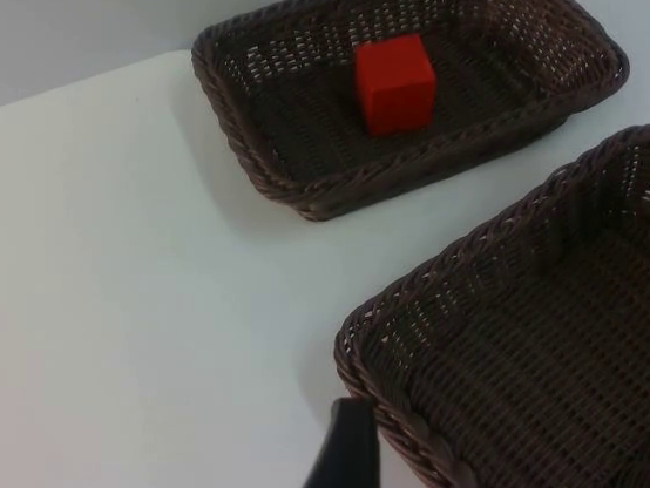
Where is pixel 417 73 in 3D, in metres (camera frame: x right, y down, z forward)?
(0.067, -0.125, 0.531)

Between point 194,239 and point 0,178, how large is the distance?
173mm

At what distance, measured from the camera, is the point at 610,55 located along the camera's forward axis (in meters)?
0.536

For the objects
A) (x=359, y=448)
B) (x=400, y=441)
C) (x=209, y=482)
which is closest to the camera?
(x=359, y=448)

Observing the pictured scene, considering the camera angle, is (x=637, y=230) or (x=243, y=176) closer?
(x=637, y=230)

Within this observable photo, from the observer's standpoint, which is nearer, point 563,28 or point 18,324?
point 18,324

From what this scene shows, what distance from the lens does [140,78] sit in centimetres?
63.8

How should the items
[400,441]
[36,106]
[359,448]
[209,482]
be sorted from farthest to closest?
[36,106] → [209,482] → [400,441] → [359,448]

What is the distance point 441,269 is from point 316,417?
123 millimetres

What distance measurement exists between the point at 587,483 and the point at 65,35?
51.1 centimetres

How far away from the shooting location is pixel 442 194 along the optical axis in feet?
1.823

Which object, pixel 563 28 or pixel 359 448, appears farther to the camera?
pixel 563 28

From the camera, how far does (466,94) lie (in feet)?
1.943

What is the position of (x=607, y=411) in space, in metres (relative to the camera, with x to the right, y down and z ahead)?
(0.172, 0.102, 0.444)

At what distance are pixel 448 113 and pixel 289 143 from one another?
0.428 ft

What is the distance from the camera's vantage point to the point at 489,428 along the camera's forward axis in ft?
1.437

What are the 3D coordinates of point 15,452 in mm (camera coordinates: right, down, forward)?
(-194, 131, 451)

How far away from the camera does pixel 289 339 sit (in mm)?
490

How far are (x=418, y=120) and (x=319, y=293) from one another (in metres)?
0.160

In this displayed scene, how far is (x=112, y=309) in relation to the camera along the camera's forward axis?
50.8 centimetres

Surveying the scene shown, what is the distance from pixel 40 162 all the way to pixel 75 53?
0.333 feet

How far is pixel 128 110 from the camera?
616mm

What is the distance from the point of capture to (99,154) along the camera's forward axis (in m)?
0.590
